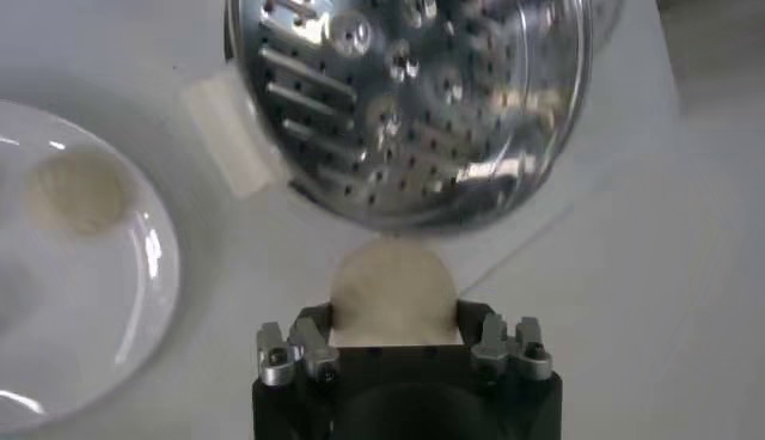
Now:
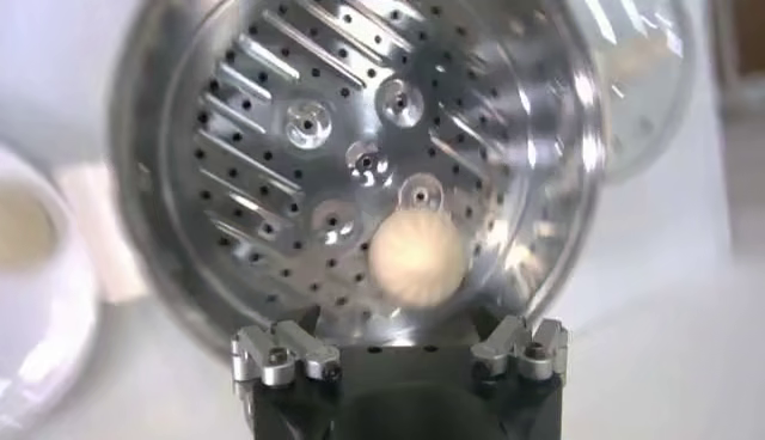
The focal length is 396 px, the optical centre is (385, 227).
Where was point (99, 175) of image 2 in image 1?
[216, 87]
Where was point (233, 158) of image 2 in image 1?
[295, 73]
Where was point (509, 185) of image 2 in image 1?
[512, 64]
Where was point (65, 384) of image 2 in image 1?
[166, 325]
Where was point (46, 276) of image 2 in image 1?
[124, 235]
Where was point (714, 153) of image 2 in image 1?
[655, 29]
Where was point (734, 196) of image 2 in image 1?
[676, 65]
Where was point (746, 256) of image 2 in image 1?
[693, 116]
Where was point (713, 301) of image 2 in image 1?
[673, 160]
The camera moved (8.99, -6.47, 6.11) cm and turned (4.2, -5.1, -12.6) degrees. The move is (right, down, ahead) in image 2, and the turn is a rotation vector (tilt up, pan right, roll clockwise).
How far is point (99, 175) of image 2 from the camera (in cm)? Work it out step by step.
In image 1: (216, 87)
Lens distortion: small
With the camera's turn undone = (216, 87) rotated by (-4.2, 5.1, 12.6) degrees = (289, 95)
Parallax in x = 289 - 99 = 190 px
Pixels from centre = 289 - 385 = -96 px
Depth = (focal length * move right - pixels from centre * move ahead) / parallax = (396 * 8.99 - (-96) * 6.11) / 190 = (3560.04 - (-586.56)) / 190 = 4146.6 / 190 = 21.8 cm
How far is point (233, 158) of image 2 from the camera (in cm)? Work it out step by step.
In image 1: (295, 73)
Lens distortion: small
With the camera's turn undone = (295, 73) rotated by (-4.2, 5.1, 12.6) degrees = (364, 96)
Parallax in x = 364 - 233 = 131 px
Pixels from centre = 364 - 385 = -21 px
Depth = (focal length * move right - pixels from centre * move ahead) / parallax = (396 * 8.99 - (-21) * 6.11) / 131 = (3560.04 - (-128.31)) / 131 = 3688.35 / 131 = 28.2 cm
